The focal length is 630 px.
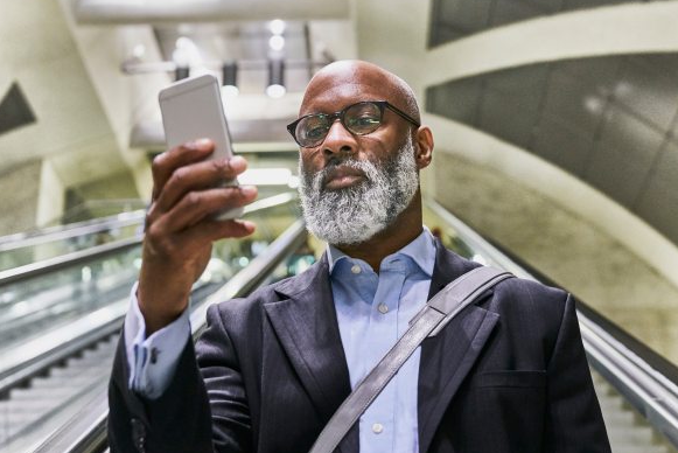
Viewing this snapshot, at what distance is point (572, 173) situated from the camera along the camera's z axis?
12.3 metres

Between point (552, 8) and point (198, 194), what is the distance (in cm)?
933

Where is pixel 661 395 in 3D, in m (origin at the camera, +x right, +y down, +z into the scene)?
(1.30, 0.68, 2.55)

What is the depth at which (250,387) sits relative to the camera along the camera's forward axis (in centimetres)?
145

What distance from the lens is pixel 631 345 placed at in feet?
9.63

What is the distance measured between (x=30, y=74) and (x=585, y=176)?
10.8m

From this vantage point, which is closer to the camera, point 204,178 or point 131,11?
point 204,178

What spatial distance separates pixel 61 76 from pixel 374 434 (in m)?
12.8

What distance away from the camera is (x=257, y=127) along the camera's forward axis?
15.8m

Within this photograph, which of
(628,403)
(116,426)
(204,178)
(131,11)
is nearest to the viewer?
(204,178)

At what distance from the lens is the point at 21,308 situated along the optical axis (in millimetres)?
5076

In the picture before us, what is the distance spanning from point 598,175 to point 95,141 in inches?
429

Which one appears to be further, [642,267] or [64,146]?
[64,146]

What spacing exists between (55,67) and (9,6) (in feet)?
5.96

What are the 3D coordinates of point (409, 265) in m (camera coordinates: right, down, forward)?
(0.18, 0.10, 1.59)

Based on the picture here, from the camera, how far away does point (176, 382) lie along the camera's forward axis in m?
1.10

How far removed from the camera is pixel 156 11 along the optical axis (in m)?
11.0

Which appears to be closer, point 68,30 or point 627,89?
point 627,89

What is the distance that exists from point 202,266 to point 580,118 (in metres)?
10.7

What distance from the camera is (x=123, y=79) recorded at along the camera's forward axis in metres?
14.2

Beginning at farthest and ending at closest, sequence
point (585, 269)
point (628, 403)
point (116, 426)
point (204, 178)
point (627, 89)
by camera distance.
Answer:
point (585, 269)
point (627, 89)
point (628, 403)
point (116, 426)
point (204, 178)

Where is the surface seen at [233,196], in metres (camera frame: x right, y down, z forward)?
(-0.15, -0.04, 0.90)

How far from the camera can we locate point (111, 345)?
5558 mm
